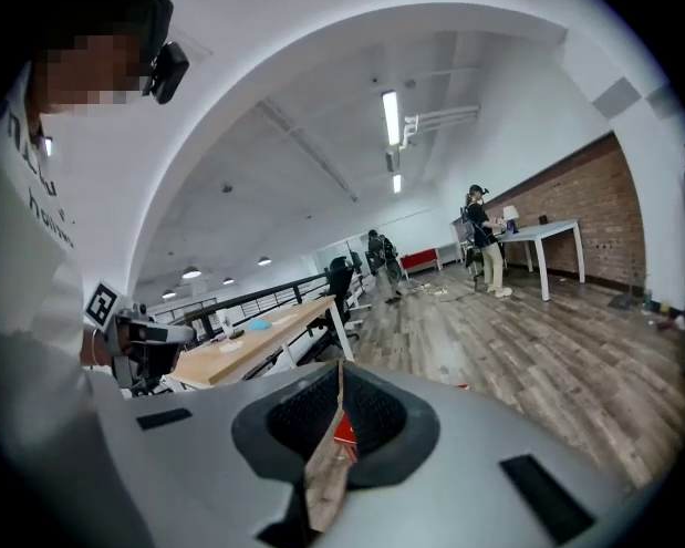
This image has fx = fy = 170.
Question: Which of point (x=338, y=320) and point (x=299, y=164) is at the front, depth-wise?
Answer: Point (x=338, y=320).

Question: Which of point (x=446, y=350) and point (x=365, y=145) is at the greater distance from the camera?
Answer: Point (x=365, y=145).

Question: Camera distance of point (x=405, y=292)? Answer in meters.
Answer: 3.7 metres.

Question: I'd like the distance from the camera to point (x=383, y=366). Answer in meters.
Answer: 1.4 metres.

